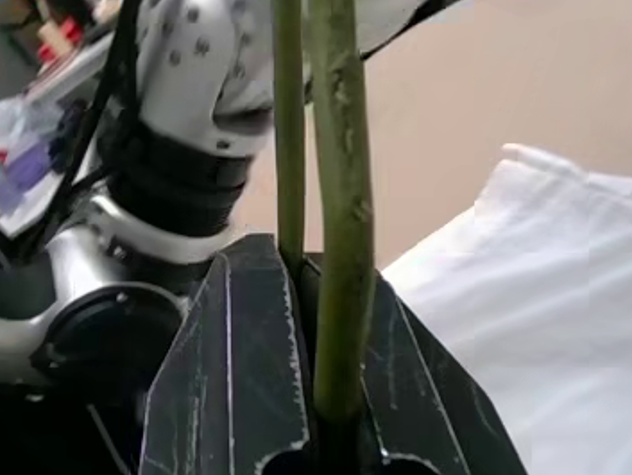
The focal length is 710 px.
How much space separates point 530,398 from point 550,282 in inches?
2.47

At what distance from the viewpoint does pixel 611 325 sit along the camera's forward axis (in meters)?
0.31

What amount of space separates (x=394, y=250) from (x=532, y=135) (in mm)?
108

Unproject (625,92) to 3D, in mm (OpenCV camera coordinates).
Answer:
(177, -84, 424)

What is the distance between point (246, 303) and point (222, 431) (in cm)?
1.6

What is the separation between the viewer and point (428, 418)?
63 mm

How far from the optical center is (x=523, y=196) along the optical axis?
15.43 inches

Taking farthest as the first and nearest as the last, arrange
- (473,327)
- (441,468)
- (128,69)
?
(473,327), (128,69), (441,468)

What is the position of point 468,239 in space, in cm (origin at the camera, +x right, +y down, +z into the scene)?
(8.1, 0.0, 39.3)

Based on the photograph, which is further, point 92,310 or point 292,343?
point 92,310

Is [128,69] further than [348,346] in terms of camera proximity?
Yes

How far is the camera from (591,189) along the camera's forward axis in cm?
36.9

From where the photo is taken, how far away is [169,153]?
0.878ft

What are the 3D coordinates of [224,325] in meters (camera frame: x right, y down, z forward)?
(-0.009, 0.008, 0.069)

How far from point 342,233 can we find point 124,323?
230 millimetres

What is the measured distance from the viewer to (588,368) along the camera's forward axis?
0.30m

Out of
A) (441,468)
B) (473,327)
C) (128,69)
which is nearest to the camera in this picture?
(441,468)

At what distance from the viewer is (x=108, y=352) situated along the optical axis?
0.28 metres

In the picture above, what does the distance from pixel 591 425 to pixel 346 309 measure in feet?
0.81

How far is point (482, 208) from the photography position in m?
0.40

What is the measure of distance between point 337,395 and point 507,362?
0.27 m

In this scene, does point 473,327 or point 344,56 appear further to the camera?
point 473,327

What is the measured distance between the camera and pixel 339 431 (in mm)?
65
